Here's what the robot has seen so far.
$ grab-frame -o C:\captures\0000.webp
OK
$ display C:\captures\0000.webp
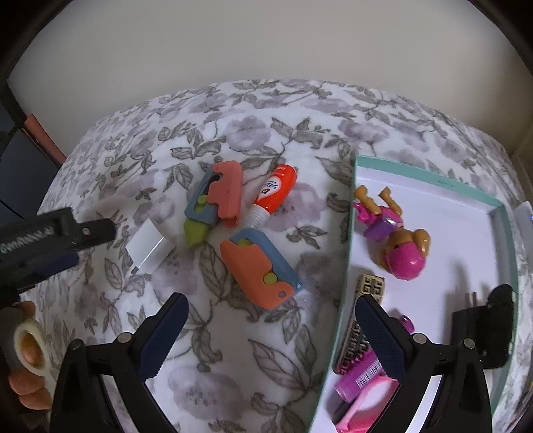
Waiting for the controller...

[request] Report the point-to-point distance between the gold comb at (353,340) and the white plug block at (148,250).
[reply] Estimated: 19.2 centimeters.
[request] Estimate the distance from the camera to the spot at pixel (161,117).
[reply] Estimated at 32.3 centimeters.
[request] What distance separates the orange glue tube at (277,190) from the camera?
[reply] Its depth is about 18.4 centimeters.
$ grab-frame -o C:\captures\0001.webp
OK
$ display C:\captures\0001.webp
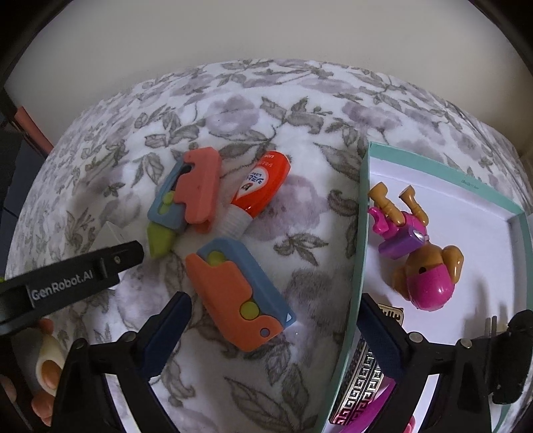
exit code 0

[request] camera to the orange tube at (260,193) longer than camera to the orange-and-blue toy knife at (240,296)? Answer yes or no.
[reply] yes
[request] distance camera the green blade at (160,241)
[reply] Close to 13.7 centimeters.
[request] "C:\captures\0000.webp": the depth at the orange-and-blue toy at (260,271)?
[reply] 15.5 centimeters from the camera.
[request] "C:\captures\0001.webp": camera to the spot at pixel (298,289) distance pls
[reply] Looks like 12.7 centimeters.
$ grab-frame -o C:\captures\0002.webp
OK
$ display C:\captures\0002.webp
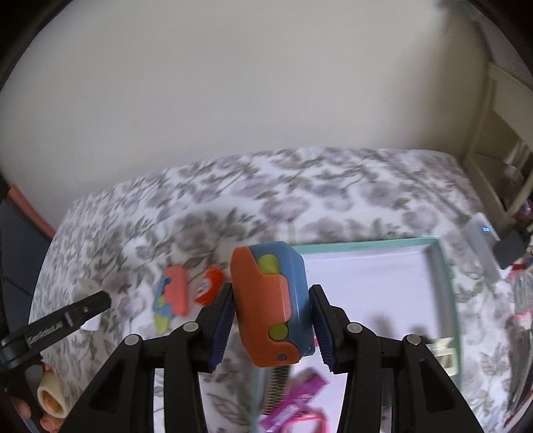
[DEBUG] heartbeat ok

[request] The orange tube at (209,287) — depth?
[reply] The orange tube at (209,287) sits about 23.7 centimeters away.
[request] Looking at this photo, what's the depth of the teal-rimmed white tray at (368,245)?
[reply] 22.3 centimeters.
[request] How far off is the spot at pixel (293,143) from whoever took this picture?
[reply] Looks like 39.1 centimeters.
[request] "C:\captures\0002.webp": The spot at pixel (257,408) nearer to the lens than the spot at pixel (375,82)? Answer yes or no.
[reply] yes
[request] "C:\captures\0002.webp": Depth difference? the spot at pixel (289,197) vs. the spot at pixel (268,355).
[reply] My estimate is 22.5 centimeters.
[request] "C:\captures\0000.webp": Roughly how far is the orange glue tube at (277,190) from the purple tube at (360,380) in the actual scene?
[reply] approx 16.9 centimeters
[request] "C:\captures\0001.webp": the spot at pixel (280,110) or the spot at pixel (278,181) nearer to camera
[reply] Looks like the spot at pixel (278,181).
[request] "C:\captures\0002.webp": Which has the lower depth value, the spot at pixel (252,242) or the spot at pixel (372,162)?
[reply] The spot at pixel (252,242) is closer.
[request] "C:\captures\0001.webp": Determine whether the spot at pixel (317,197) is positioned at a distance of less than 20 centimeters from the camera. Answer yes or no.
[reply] yes
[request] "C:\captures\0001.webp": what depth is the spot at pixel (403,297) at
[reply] I'd estimate 10.5 centimeters.
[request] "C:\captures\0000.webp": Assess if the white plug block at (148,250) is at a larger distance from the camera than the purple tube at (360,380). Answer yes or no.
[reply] yes
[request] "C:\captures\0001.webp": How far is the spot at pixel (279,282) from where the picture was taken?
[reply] Somewhere near 13.0 centimeters.
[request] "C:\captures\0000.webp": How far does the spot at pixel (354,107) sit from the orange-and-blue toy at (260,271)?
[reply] approx 27.7 centimeters
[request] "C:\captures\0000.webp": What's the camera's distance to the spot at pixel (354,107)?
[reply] It's about 25.0 centimeters away.
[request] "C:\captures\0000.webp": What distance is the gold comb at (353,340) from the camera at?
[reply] It's 12.6 centimeters away.
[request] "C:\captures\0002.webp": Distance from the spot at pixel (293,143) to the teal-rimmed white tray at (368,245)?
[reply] 27.0 centimeters or so.
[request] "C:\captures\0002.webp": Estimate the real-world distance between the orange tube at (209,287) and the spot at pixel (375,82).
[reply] approx 44.1 centimeters
